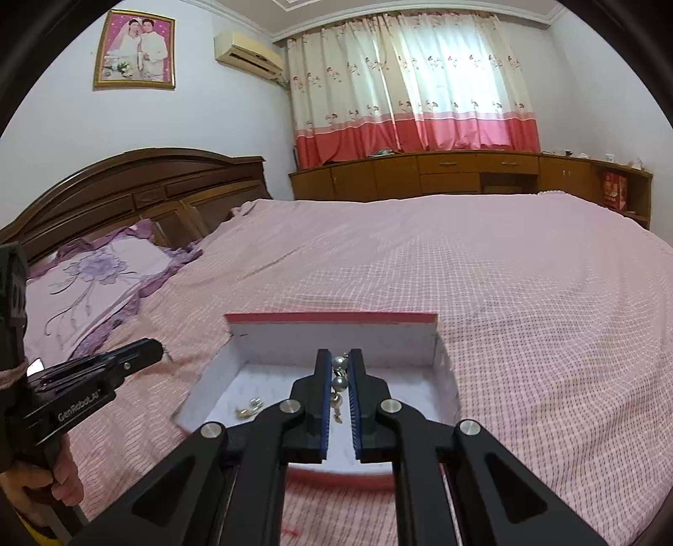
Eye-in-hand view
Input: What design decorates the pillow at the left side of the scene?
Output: A purple flower with curling stems
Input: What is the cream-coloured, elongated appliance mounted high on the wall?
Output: It is an air conditioner.
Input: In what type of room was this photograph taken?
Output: The photograph was taken in a bedroom.
Input: Give me the depth of the wooden headboard seen at (139, 185).
Output: 0.815 m
Input: camera distance: the wooden cabinet seen at (462, 172) less than the spot at (122, 286)? True or false?
Output: false
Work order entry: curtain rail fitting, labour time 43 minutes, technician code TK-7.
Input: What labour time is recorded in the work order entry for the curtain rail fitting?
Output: The recorded labour time is 43 minutes.
